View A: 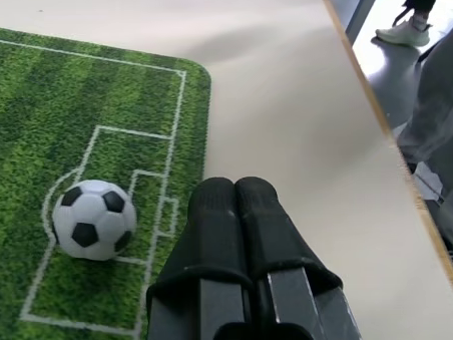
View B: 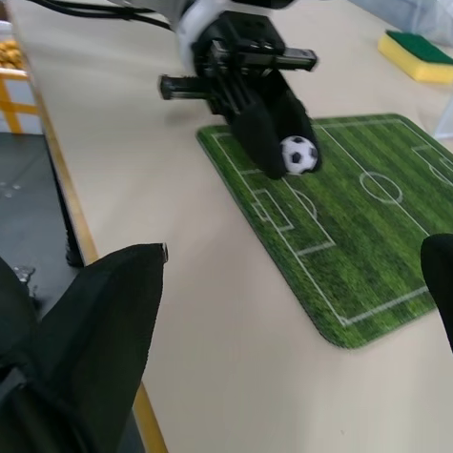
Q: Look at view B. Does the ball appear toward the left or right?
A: right
